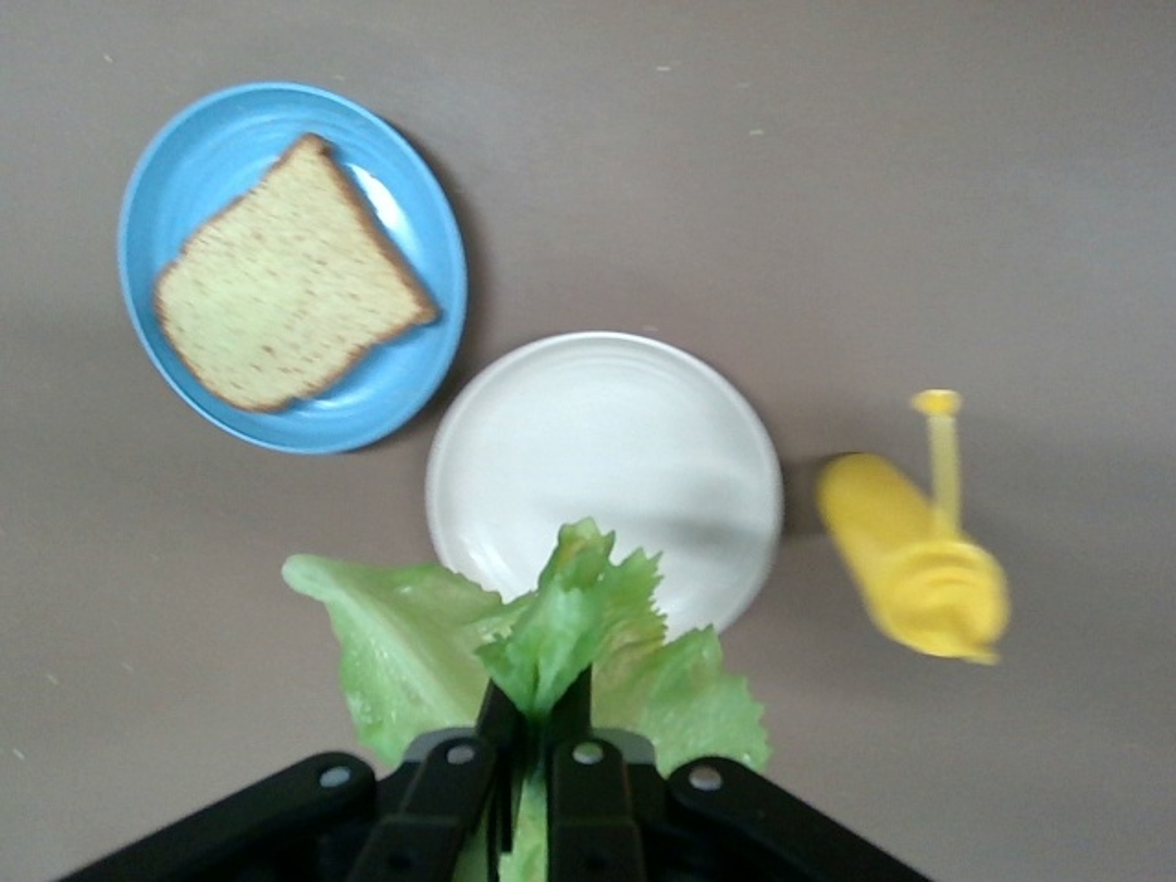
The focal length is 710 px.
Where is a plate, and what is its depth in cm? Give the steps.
Position in the image: (214, 151)
Edges: (159, 134), (425, 400)
Size in the image = √((425 - 159)² + (400 - 134)²) = 376 px
Actual size ≈ 20.4 cm
Distance = focal length · actual size / size in the image = 710 · 20.4 / 376 = 38.5 cm
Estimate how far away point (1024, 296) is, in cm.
37.4
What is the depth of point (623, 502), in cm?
42.1
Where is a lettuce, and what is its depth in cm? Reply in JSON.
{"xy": [423, 634], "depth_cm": 15.5}
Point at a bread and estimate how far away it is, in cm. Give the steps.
Position in the image: (291, 283)
Edges: (226, 207), (337, 378)
Size in the image = √((337 - 226)² + (378 - 207)²) = 204 px
Actual size ≈ 11.0 cm
Distance = focal length · actual size / size in the image = 710 · 11.0 / 204 = 38.3 cm
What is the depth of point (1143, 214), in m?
0.36
